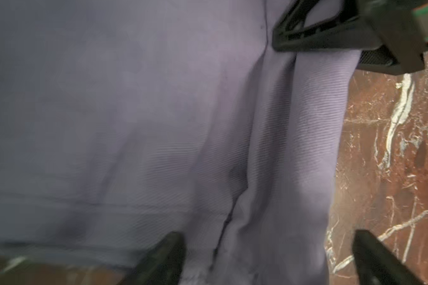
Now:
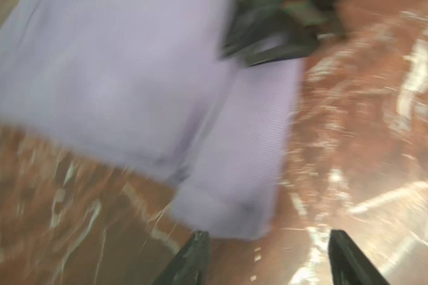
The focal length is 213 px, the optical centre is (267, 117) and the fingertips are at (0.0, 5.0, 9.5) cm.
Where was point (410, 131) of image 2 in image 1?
[394, 169]
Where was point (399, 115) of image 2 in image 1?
[386, 152]
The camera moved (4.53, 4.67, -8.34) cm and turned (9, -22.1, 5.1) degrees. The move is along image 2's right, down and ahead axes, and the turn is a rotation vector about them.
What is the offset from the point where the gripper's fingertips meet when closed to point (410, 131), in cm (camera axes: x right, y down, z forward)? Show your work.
Same point in image 1: (394, 169)
Lens distortion: small
Corrected for the turn = (394, 169) rotated by (-9, 22.1, -5.1) degrees = (575, 217)
Disparity in x = 575 - 410 = 165 px
Pixels from centre = 575 - 267 = 308 px
Depth = (focal length × move right - pixels from centre × move ahead) / disparity = (213 × 4.53 - 308 × (-8.34)) / 165 = (964.89 - (-2568.72)) / 165 = 3533.61 / 165 = 21.4 cm
Right of the camera = (x - centre x) × depth / focal length = (410 - 267) × 21.4 / 213 = 14.4 cm
Down from the camera = (y - centre y) × depth / focal length = (131 - 117) × 21.4 / 213 = 1.4 cm
Offset = (right, down, depth) - fingertips = (14.4, 1.4, 21.4) - (0.0, 5.0, 9.5) = (14.4, -3.6, 11.9) cm
Would closing now pinch that exact spot? no
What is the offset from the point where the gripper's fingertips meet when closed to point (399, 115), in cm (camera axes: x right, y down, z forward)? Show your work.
Same point in image 1: (386, 152)
Lens distortion: small
Corrected for the turn = (386, 152) rotated by (-9, 22.1, -5.1) degrees = (550, 190)
Disparity in x = 550 - 399 = 151 px
Pixels from centre = 550 - 267 = 283 px
Depth = (focal length × move right - pixels from centre × move ahead) / disparity = (213 × 4.53 - 283 × (-8.34)) / 151 = (964.89 - (-2360.22)) / 151 = 3325.11 / 151 = 22.0 cm
Right of the camera = (x - centre x) × depth / focal length = (399 - 267) × 22.0 / 213 = 13.6 cm
Down from the camera = (y - centre y) × depth / focal length = (115 - 117) × 22.0 / 213 = -0.2 cm
Offset = (right, down, depth) - fingertips = (13.6, -0.2, 22.0) - (0.0, 5.0, 9.5) = (13.6, -5.2, 12.5) cm
Would closing now pinch that exact spot? no
